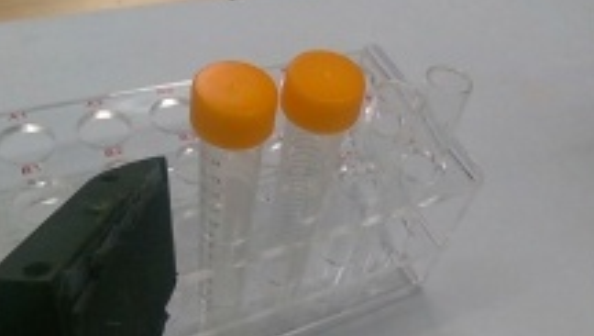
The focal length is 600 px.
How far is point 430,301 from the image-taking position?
25.4 centimetres

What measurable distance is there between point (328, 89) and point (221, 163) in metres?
0.032

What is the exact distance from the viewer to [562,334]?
252mm

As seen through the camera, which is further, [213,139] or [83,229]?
[213,139]

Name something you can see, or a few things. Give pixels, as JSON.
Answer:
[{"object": "clear plastic rack", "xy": [89, 130]}]

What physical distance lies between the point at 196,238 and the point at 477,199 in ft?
0.564

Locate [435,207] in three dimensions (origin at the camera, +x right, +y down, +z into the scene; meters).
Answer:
(0.053, 0.015, 0.223)

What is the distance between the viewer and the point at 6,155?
187 millimetres

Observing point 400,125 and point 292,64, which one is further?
point 400,125

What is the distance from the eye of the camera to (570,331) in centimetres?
25.3

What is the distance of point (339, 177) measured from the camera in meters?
0.198

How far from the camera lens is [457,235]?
0.924 ft

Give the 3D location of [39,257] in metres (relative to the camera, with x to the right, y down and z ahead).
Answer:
(-0.028, 0.010, 0.067)

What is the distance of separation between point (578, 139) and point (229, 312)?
0.809ft

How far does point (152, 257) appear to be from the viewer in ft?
0.281

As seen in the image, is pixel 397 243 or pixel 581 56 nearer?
pixel 397 243

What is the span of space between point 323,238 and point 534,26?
0.316m

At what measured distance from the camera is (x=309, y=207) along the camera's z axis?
184 mm
